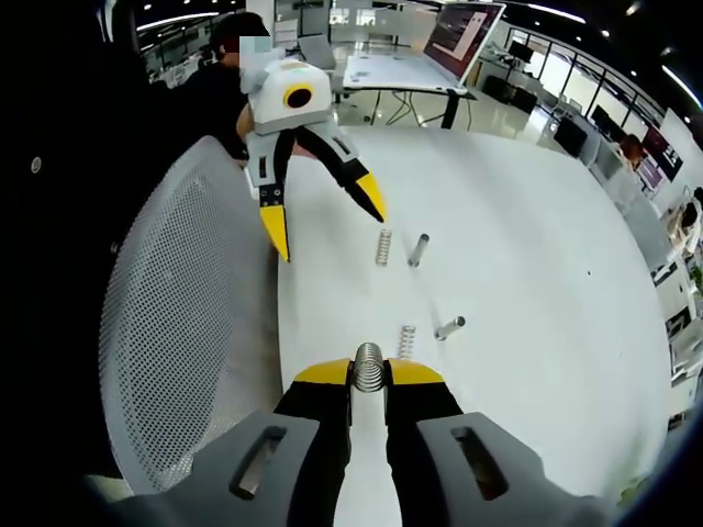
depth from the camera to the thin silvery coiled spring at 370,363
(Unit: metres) Depth: 0.114 metres.
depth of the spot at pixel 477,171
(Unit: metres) Depth: 0.446 metres.
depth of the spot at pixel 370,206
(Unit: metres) Depth: 0.216 metres.
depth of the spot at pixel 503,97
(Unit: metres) Depth: 3.298 metres.
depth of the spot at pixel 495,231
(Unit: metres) Depth: 0.355 metres.
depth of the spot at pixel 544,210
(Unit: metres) Depth: 0.404 metres.
